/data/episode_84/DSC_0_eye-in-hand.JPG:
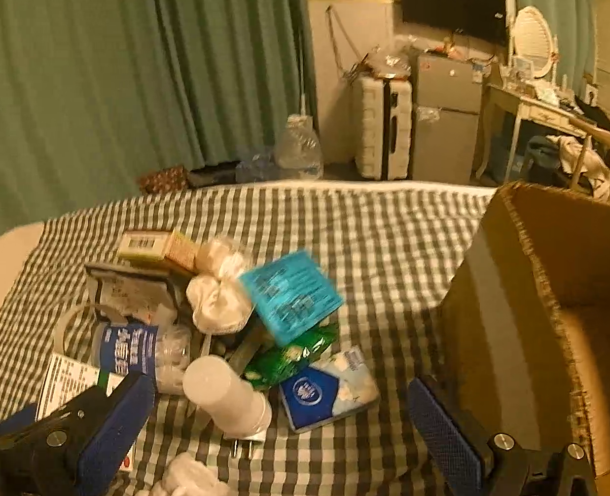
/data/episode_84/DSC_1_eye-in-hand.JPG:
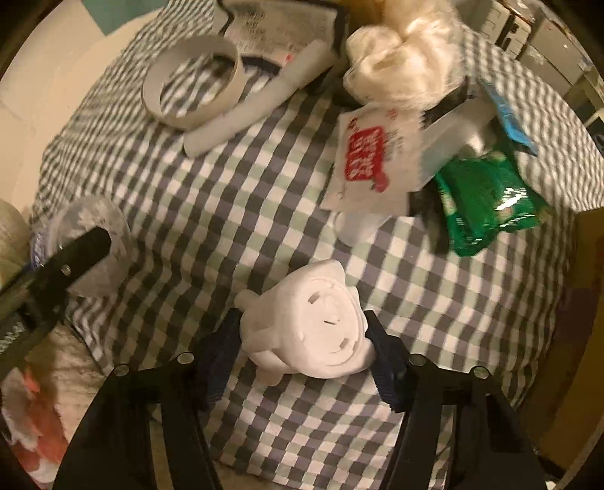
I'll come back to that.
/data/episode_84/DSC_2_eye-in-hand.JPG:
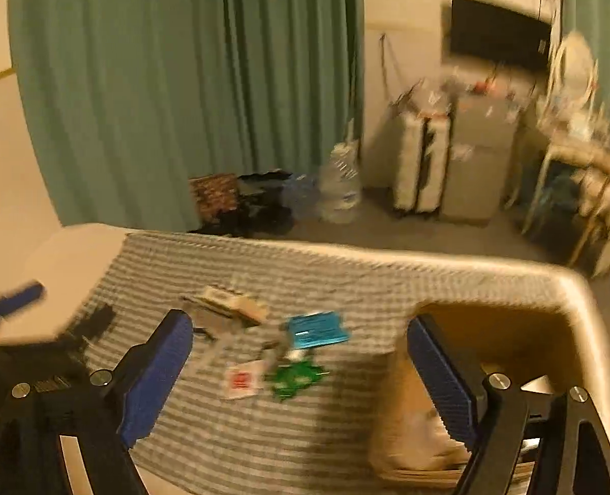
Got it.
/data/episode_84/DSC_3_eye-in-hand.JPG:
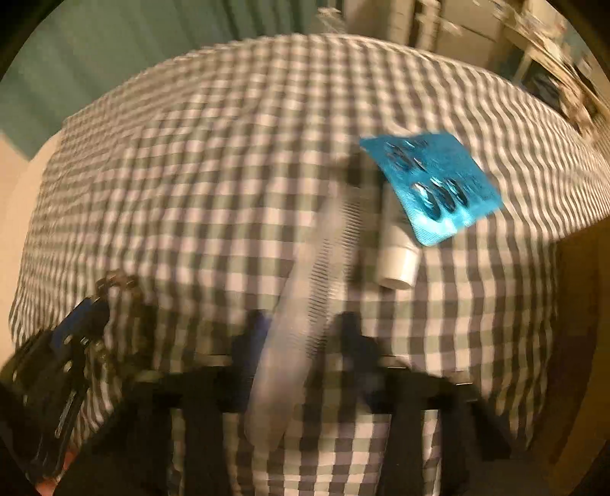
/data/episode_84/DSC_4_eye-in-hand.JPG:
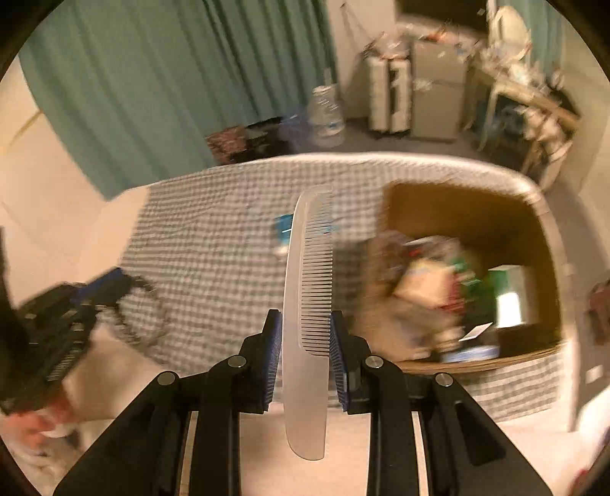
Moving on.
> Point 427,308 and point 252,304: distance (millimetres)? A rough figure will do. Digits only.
280
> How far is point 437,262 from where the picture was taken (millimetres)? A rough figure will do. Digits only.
292
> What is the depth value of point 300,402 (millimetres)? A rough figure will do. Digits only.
108
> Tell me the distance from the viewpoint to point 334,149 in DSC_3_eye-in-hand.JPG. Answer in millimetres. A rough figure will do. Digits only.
141
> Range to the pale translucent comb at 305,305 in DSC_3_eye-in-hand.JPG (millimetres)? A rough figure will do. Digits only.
118
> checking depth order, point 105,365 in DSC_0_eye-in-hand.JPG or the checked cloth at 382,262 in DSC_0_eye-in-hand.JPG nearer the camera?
point 105,365 in DSC_0_eye-in-hand.JPG
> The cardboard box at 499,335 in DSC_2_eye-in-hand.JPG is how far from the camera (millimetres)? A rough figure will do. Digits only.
401
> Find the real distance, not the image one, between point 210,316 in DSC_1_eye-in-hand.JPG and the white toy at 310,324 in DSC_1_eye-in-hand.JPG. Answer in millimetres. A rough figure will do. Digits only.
73
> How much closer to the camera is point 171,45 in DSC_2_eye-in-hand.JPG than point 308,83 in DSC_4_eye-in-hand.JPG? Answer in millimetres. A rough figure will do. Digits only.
370
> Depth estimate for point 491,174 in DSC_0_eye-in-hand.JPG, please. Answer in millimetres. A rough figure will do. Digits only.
1778
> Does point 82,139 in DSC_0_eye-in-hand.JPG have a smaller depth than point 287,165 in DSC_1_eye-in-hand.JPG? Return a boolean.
False
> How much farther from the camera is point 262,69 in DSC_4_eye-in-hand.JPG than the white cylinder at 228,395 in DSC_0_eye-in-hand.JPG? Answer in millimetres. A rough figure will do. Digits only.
1378
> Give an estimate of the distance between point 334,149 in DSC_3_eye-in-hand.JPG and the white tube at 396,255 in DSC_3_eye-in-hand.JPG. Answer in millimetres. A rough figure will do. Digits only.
81
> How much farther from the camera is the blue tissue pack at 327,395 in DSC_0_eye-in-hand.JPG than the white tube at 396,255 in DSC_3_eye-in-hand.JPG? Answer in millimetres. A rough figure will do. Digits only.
107
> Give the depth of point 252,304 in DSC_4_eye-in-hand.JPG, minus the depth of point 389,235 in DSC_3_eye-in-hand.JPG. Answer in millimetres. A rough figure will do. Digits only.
286
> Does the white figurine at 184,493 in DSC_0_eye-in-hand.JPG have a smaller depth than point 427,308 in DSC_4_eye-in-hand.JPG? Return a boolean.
True
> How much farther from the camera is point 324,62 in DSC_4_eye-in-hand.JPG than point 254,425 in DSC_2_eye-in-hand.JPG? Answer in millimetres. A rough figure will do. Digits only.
1011
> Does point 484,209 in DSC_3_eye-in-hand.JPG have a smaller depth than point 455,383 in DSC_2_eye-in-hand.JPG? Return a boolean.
False
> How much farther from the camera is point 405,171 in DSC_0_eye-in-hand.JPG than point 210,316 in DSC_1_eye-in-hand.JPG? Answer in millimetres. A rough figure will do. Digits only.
1512
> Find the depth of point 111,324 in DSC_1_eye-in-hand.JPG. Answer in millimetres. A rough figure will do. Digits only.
128
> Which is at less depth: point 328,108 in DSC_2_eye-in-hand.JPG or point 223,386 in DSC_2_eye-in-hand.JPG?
point 223,386 in DSC_2_eye-in-hand.JPG
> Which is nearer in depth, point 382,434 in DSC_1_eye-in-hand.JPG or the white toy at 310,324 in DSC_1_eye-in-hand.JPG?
white toy at 310,324 in DSC_1_eye-in-hand.JPG
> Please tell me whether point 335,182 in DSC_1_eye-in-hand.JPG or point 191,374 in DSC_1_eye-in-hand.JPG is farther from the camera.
point 335,182 in DSC_1_eye-in-hand.JPG
